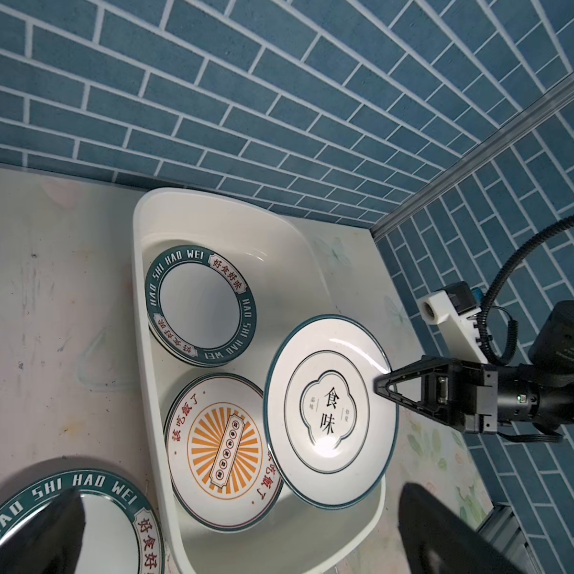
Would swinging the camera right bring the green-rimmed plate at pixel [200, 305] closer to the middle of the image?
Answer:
no
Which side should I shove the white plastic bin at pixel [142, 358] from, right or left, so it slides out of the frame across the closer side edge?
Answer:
right
